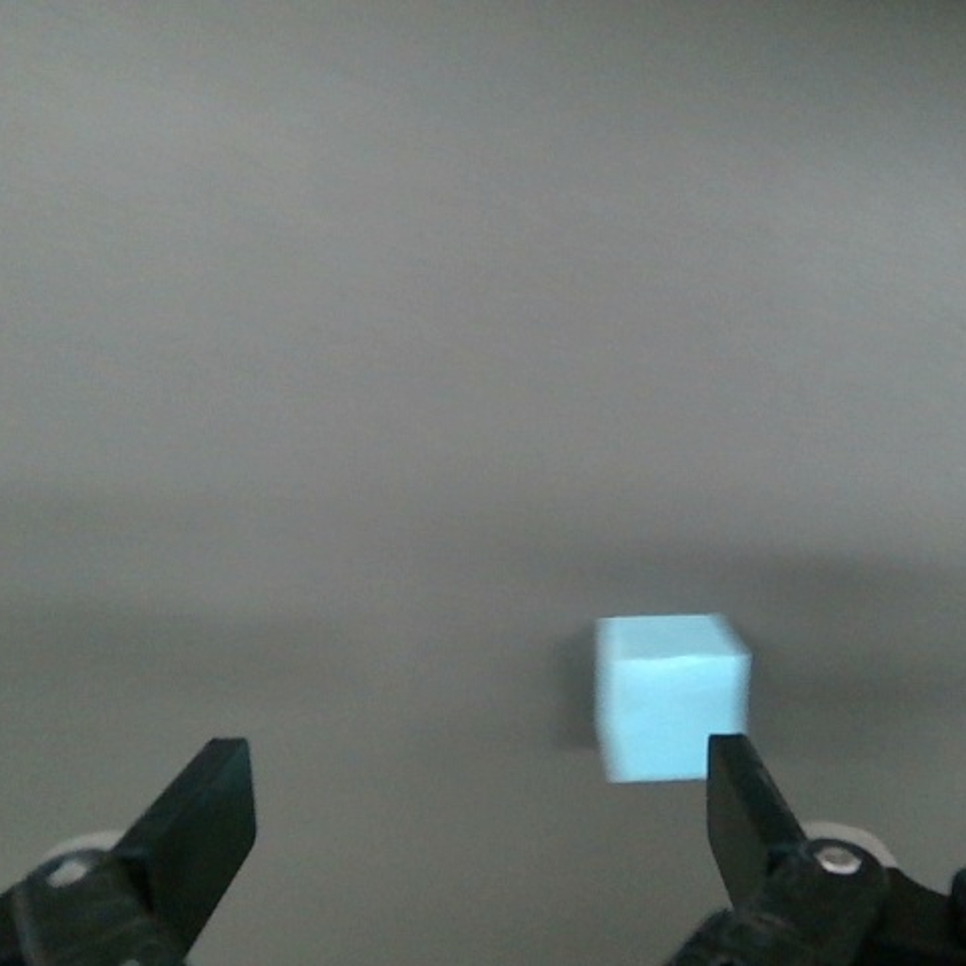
remaining stroke from the jaw tips to the blue block at (673, 695): 0.19 meters.
the blue block at (673, 695) lateral offset from the fingertips: Right: 0.08 meters.
